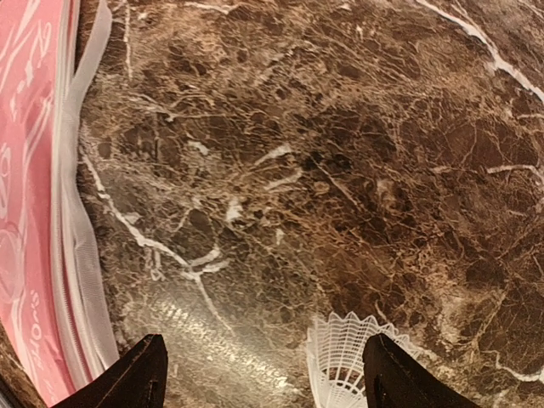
Check the distance from my fingertips to the white shuttlecock.
Options: 24.3 centimetres | 14.2 centimetres | 8.3 centimetres
8.3 centimetres
